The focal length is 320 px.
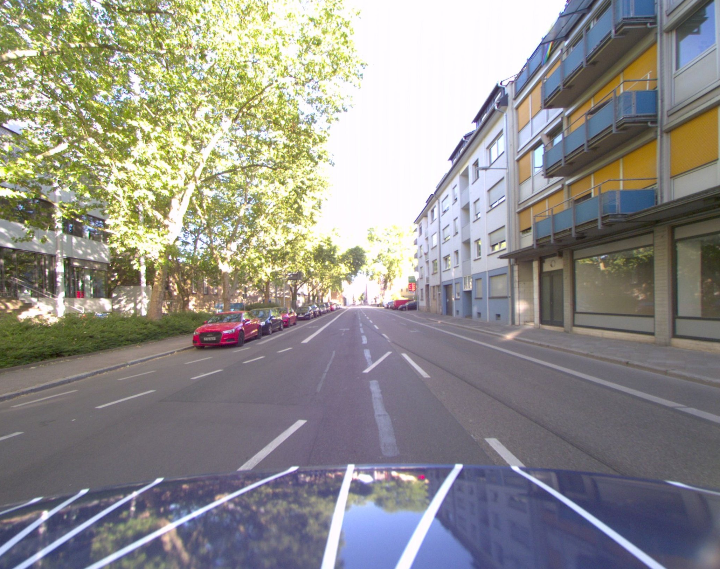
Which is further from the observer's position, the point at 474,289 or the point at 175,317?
the point at 474,289

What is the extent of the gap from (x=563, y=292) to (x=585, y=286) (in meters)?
0.84

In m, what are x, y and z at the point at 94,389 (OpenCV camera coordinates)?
(-5.95, 2.36, 6.84)

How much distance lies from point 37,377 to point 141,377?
2.46 m

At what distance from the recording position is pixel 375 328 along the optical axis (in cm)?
1969

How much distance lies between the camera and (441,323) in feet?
78.7

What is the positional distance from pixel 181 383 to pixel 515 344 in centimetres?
1163

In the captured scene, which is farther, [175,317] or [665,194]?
[175,317]

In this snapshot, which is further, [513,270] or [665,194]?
[513,270]

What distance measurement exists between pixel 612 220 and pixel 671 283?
2.30 metres

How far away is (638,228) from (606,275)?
4.01 m

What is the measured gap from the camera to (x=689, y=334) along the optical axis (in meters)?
8.59

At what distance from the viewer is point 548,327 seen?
1460 centimetres

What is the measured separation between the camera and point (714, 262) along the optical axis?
13152mm

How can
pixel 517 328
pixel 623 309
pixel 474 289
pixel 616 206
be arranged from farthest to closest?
pixel 474 289 → pixel 517 328 → pixel 623 309 → pixel 616 206

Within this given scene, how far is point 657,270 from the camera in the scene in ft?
31.0

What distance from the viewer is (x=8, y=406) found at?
18.9 ft

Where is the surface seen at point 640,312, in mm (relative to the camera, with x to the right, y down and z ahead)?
(11226, 1168, 13022)

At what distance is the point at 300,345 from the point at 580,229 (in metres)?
10.7

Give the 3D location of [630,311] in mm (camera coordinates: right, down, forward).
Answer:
(10803, 1115, 13017)

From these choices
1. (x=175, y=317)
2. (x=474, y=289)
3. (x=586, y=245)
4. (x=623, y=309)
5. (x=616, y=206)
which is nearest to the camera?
(x=616, y=206)

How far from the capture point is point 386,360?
9026 mm

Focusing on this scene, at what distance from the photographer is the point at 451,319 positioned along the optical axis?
26067 millimetres
